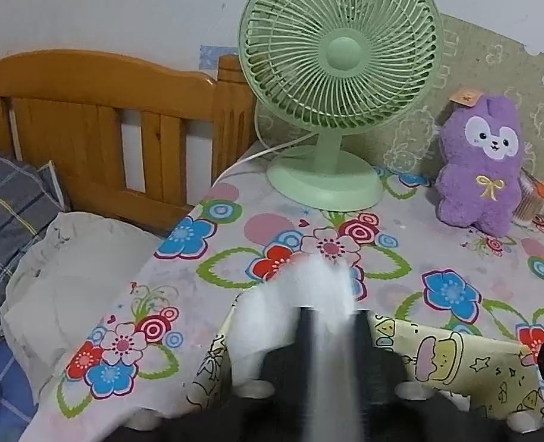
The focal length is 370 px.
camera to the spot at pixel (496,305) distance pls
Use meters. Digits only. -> 0.353
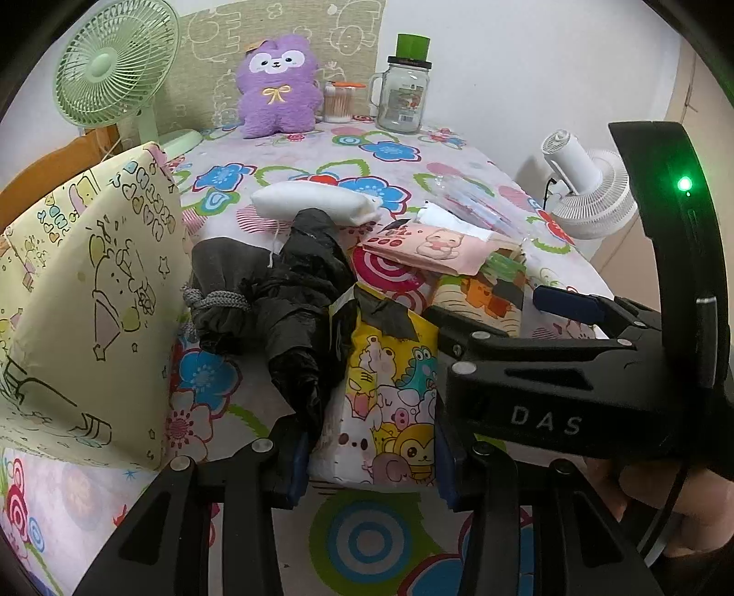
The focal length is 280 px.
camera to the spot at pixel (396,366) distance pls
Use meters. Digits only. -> 0.100
